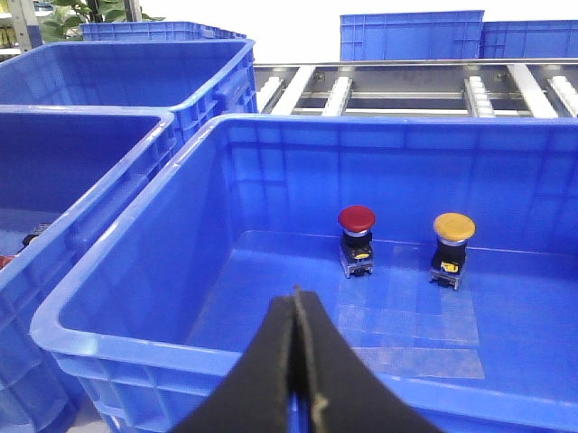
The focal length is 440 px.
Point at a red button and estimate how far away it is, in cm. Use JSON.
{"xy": [356, 218], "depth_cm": 46.2}
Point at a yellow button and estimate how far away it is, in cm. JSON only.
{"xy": [452, 225], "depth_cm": 43.9}
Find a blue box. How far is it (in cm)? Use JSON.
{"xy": [75, 166], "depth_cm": 58.7}
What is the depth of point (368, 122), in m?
0.460
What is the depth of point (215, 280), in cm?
50.3
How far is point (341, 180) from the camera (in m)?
0.506
